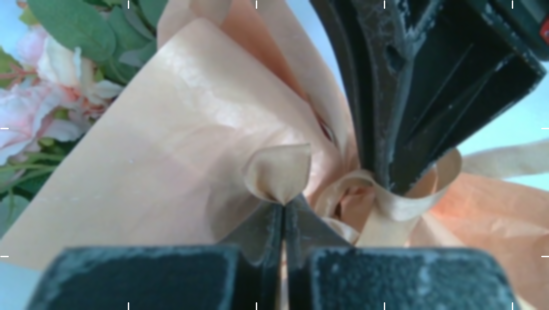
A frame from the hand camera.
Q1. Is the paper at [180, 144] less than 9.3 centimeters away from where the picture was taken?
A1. no

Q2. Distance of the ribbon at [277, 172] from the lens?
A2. 10.7 centimeters

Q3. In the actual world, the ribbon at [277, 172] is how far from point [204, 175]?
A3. 4.5 centimeters

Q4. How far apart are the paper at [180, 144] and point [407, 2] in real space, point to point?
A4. 9.9 centimeters

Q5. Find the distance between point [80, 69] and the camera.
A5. 21.2 centimeters

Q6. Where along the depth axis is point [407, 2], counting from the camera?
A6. 8.6 centimeters

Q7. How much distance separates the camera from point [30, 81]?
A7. 24.0 centimeters

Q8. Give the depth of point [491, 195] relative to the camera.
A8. 19.0 centimeters

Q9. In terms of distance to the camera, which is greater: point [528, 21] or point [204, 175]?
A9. point [204, 175]

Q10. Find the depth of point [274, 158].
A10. 10.6 centimeters

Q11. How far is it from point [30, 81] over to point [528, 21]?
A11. 29.8 centimeters

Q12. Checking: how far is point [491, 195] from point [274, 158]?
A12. 16.0 centimeters

